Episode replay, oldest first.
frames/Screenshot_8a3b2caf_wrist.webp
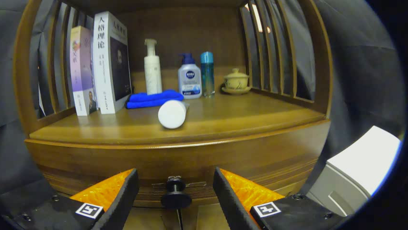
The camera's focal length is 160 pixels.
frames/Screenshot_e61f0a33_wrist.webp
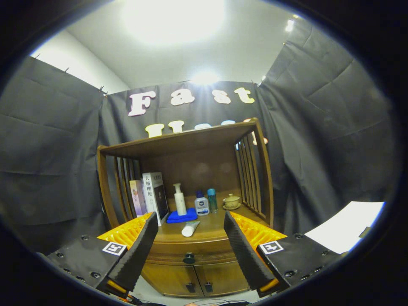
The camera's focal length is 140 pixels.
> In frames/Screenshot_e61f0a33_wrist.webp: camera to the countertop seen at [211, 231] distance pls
Estimated at 0.406 m.
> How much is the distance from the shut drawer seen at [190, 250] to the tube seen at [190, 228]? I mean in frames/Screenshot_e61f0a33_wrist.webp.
My estimate is 0.090 m.
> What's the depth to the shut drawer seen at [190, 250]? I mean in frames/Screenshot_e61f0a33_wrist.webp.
0.329 m from the camera.
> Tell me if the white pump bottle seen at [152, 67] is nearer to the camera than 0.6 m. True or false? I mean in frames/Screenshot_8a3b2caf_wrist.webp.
True.
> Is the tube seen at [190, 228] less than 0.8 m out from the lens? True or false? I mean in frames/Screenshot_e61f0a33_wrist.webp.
True.
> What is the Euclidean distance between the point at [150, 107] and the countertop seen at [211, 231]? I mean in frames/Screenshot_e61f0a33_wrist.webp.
About 1.373 m apart.
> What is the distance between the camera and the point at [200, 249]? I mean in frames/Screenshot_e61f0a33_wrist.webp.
I'd estimate 0.331 m.
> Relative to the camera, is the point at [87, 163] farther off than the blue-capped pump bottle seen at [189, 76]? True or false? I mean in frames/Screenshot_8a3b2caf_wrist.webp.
False.
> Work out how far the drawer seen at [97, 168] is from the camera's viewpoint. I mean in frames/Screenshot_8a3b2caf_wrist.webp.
About 0.168 m.
